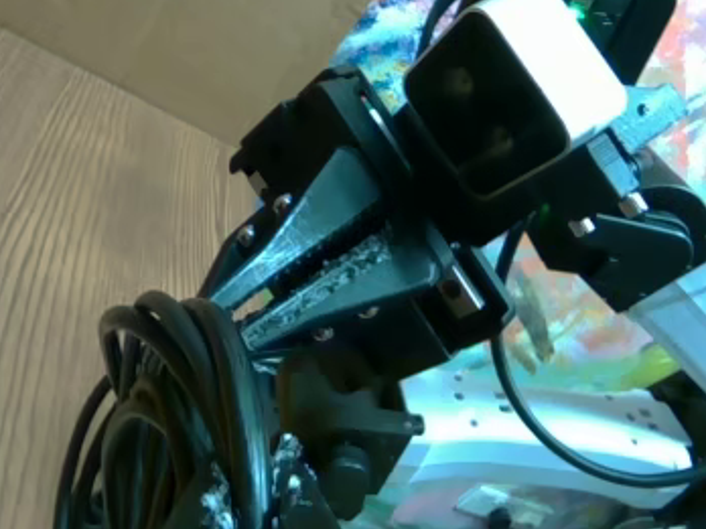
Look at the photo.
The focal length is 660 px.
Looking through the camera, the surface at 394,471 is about 0.39 meters away.
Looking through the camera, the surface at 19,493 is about 0.38 meters away.
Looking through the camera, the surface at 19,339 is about 0.45 meters away.
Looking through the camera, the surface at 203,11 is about 0.76 meters away.
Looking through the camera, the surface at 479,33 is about 0.16 meters away.
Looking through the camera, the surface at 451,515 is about 1.55 meters away.
